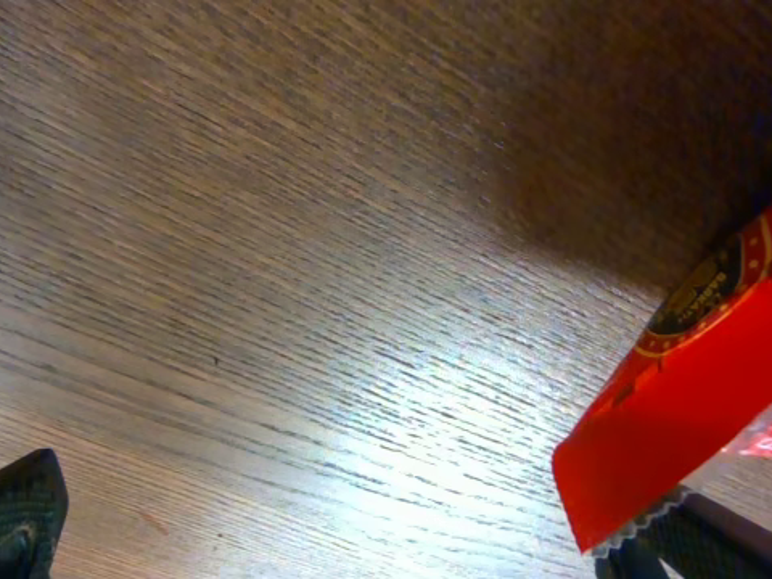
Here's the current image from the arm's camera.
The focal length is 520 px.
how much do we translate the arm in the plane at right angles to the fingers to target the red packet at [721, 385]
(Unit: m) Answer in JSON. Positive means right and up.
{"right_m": 0.056, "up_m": 0.029}

